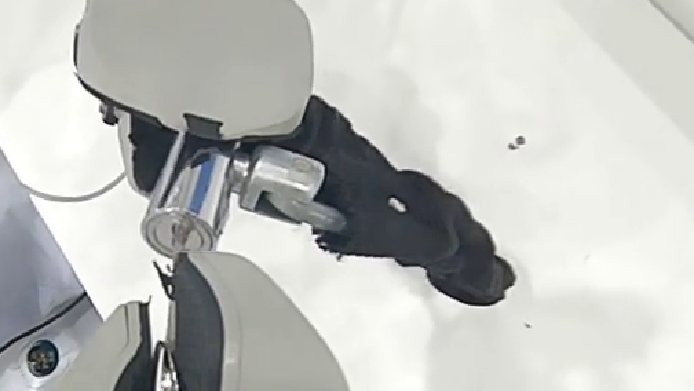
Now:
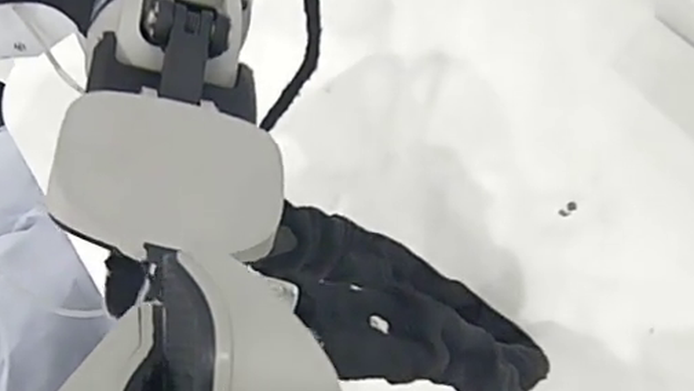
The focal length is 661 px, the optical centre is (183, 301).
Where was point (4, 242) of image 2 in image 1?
out of view
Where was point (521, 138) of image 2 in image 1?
[477, 72]
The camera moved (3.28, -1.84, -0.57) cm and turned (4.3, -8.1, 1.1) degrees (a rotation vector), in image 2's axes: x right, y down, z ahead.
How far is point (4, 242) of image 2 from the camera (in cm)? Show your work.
Same point in image 1: out of view, so can't triangulate
Depth ≈ 74.4 cm
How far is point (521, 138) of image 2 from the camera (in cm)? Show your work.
Same point in image 1: (477, 72)
Lens distortion: too large to triangulate
Depth ≈ 38.0 cm
